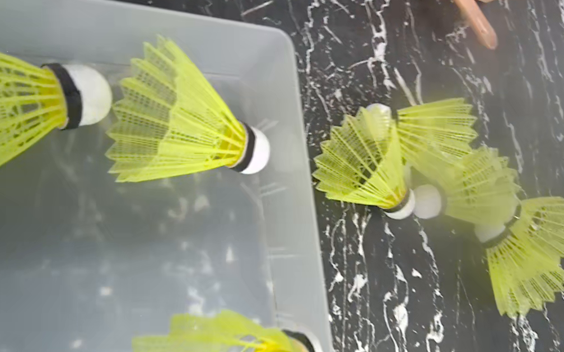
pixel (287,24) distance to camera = 27 cm.
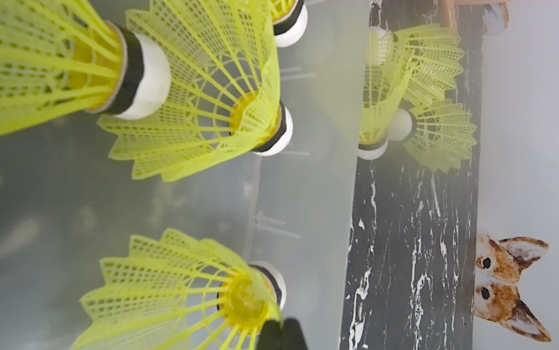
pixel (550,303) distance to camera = 56 cm.
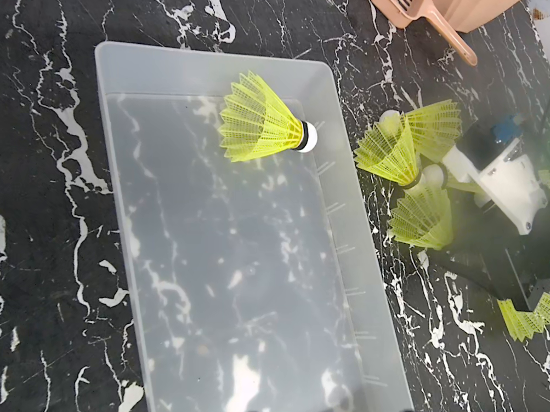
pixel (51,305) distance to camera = 25 cm.
